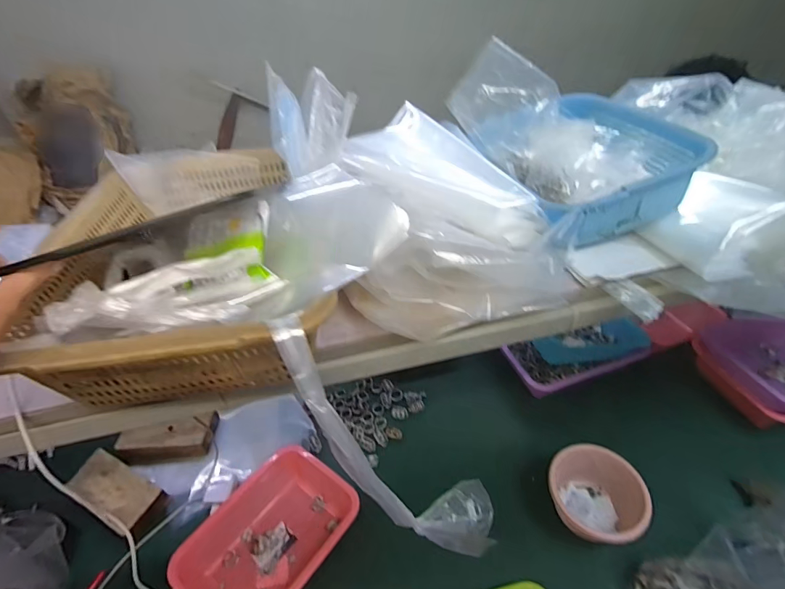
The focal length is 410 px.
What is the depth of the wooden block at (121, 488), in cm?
75.1
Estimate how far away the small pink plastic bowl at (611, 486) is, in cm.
69.9
